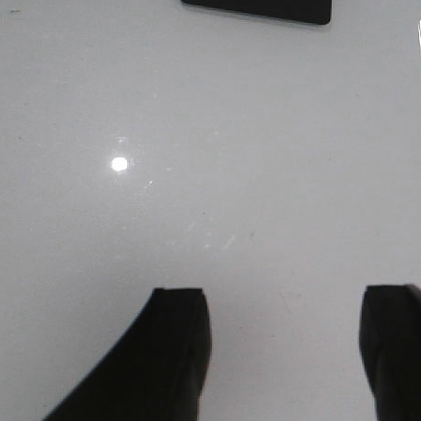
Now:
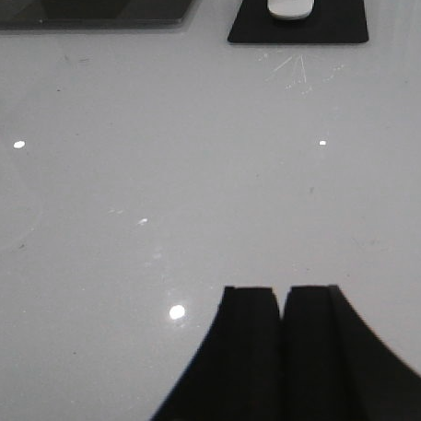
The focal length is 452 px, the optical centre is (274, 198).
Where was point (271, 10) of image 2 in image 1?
out of view
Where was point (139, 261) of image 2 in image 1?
[93, 311]
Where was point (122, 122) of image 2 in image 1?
[66, 124]
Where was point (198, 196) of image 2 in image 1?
[147, 236]
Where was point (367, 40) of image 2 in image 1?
[328, 21]
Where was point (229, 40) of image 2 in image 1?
out of view
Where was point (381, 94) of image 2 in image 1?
[331, 110]
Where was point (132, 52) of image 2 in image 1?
[70, 5]
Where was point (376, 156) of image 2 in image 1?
[315, 196]
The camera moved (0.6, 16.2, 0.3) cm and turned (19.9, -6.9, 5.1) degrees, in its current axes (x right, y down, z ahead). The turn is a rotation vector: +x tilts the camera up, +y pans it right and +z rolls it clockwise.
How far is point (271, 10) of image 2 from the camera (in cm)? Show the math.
Same point in image 1: out of view, so can't triangulate
Estimated depth: about 55.5 cm
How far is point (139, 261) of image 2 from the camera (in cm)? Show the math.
Same point in image 1: (93, 311)
Lens distortion: small
Without the rotation = (93, 311) rotated by (-19.9, 6.9, -5.1) degrees = (148, 509)
Parallax in y = 509 - 261 = 248 px
Pixels from centre = 509 - 198 = 311 px
Depth = (focal length * move down - pixels from centre * move ahead) / parallax = (452 * 16.2 - 311 * 0.3) / 248 = (7322.4 - 93.3) / 248 = 7229.1 / 248 = 29.1 cm
